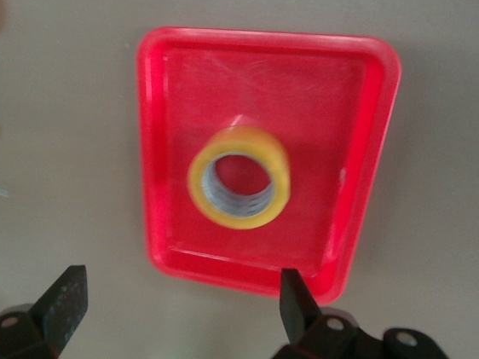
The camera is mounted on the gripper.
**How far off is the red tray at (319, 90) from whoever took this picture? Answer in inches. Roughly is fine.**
Looks like 14 in.

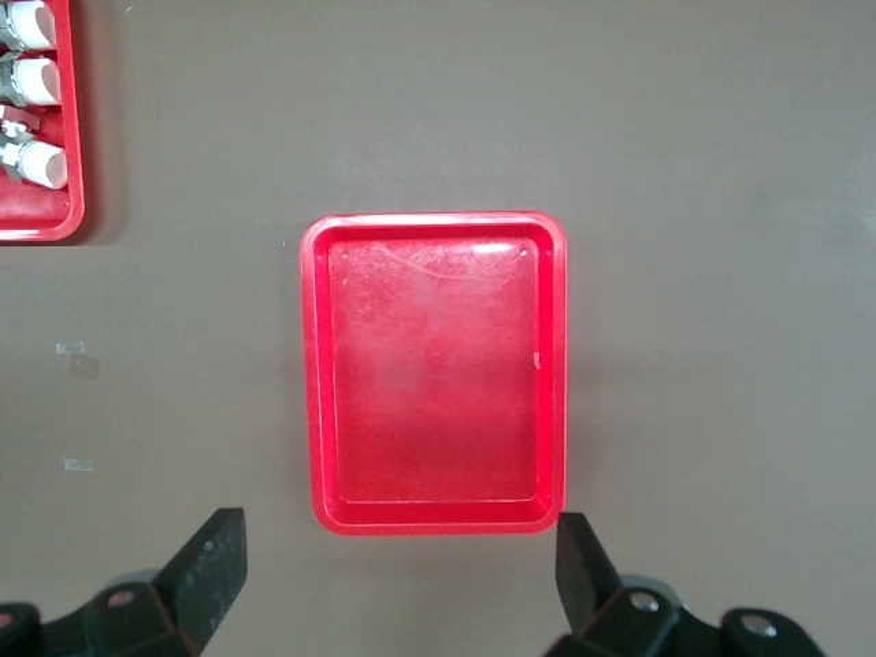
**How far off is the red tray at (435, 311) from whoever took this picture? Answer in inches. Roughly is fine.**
Looks like 22 in.

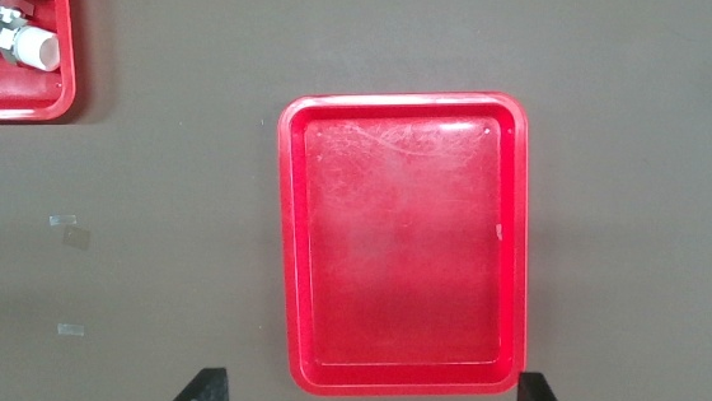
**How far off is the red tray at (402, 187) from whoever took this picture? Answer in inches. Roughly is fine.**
Looks like 22 in.

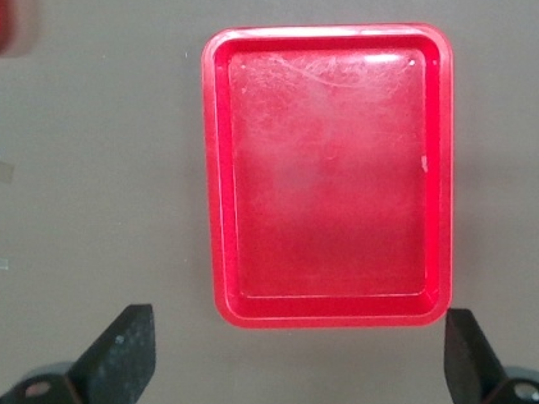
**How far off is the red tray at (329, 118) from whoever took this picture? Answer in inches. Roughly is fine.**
Looks like 22 in.

